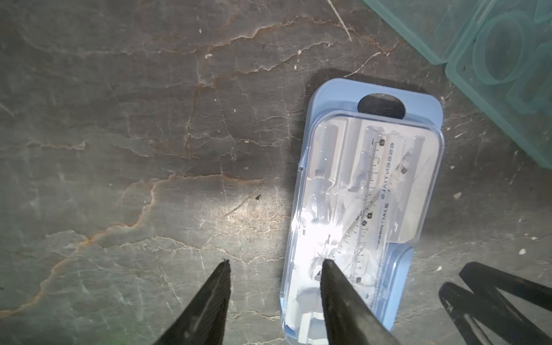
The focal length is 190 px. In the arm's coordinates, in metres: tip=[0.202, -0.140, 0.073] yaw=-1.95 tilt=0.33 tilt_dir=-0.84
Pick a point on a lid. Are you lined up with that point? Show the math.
Lid: at (366, 174)
Where the gripper would land: (263, 218)
Offset right in the image ≈ 0.074 m
Offset up in the image ≈ 0.037 m
Image right, in the arm's axes = (cos(yaw), sin(yaw)) = (cos(-1.95), sin(-1.95)) = (-0.370, -0.929)
Image up, in the arm's axes = (-sin(yaw), cos(yaw)) = (0.929, -0.370)
Move = offset right × image right + offset up × image up = 0.074 × (-0.370, -0.929) + 0.037 × (0.929, -0.370) = (0.007, -0.082) m
Goal = tip + move = (0.202, -0.140) + (0.007, -0.082) = (0.209, -0.222) m
Distance to move = √(0.007² + (-0.082)²) = 0.082 m
Lined up (within 0.02 m)? 0.082 ≥ 0.02, so no
